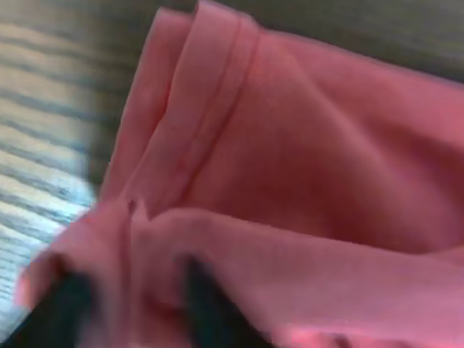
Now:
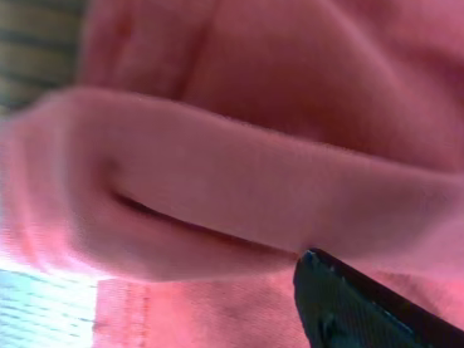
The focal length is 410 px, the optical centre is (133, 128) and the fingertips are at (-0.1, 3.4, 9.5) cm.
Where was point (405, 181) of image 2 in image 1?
[398, 264]
